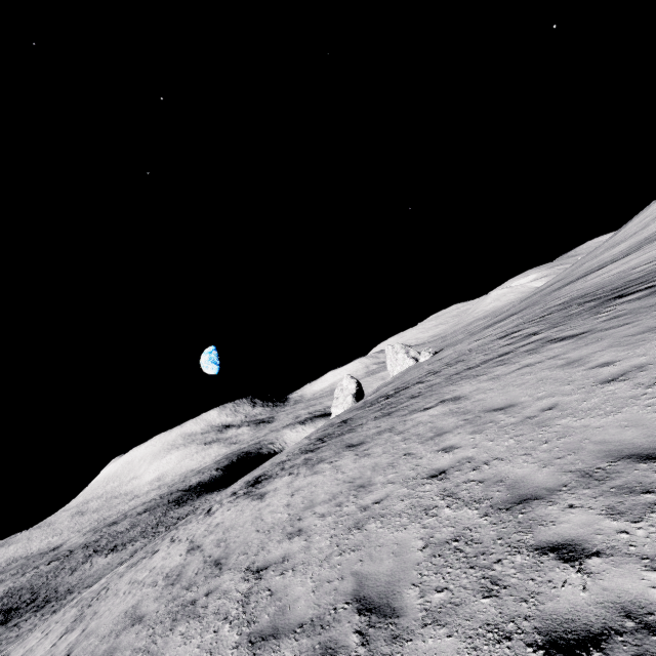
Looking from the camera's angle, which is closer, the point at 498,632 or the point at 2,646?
the point at 498,632

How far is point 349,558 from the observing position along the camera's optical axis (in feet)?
18.2

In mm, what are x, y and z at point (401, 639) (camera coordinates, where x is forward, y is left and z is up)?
(3553, -794, -3370)

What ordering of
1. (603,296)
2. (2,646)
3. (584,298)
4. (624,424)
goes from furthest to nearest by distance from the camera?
1. (2,646)
2. (584,298)
3. (603,296)
4. (624,424)

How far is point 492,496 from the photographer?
5141mm

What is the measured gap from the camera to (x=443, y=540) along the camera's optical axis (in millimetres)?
4758

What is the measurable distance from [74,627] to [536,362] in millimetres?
16687

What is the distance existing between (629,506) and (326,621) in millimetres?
3973

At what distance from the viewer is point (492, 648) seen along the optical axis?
2.99m

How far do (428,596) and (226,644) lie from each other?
3.38 m

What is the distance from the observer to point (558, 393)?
7.50 metres

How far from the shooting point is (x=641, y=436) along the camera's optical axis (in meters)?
4.71

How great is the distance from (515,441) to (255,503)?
9.59 meters

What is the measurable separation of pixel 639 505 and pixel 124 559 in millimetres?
82397

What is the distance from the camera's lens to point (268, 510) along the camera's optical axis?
1044 cm

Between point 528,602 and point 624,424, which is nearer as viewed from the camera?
point 528,602

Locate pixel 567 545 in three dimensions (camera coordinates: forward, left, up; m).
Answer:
(3.62, -2.64, -2.40)

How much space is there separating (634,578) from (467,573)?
1.63 metres

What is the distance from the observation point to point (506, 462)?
583cm

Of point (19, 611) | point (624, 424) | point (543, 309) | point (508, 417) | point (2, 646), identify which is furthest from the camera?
point (19, 611)

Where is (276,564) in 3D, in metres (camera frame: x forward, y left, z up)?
(6.67, 1.05, -4.81)

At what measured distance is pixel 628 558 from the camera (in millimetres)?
3145

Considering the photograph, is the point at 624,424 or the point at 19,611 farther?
the point at 19,611
